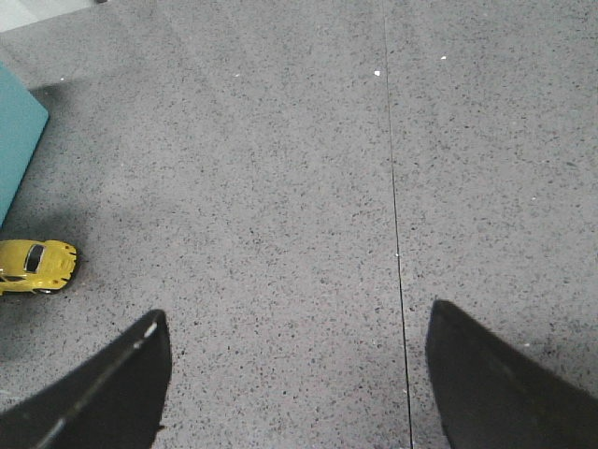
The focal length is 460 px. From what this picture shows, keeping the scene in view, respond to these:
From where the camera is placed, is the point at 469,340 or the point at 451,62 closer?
the point at 469,340

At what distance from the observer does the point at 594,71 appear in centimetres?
35.8

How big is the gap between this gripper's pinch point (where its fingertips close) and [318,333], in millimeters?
217

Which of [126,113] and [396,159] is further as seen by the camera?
[126,113]

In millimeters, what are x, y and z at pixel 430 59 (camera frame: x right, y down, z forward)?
(121, -139, 416)

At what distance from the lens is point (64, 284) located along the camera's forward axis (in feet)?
1.355

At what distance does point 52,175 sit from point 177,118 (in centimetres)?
15.2

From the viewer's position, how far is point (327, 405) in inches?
11.87

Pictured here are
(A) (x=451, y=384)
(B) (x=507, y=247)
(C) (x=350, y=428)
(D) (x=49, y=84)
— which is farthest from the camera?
(D) (x=49, y=84)

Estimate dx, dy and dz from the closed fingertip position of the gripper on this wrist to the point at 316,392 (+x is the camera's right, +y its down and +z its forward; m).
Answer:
(0.011, 0.087, 0.191)

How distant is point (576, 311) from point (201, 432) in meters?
0.255

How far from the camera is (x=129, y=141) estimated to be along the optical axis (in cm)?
49.2

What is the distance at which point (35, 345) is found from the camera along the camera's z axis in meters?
0.400

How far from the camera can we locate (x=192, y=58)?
528mm

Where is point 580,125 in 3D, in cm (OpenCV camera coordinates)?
(20.9, -6.4, 34.0)

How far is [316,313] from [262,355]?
0.161 ft

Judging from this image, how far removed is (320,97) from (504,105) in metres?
0.160

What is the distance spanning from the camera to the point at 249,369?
32.9 centimetres

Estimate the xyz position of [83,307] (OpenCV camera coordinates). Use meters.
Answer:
(-0.185, 0.081, 0.404)

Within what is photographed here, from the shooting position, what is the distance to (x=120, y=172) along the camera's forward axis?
1.551 ft

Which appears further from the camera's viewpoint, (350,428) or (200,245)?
(200,245)

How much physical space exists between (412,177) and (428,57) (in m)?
0.128

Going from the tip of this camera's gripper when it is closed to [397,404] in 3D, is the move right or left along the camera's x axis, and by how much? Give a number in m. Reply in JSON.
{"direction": "right", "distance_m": 0.060}

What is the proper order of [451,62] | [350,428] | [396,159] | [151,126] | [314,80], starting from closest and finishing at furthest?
1. [350,428]
2. [396,159]
3. [451,62]
4. [314,80]
5. [151,126]

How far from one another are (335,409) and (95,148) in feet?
1.227

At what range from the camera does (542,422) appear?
0.215 ft

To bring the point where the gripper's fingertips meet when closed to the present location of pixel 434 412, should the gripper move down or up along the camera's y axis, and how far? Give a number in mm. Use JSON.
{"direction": "down", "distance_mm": 88}
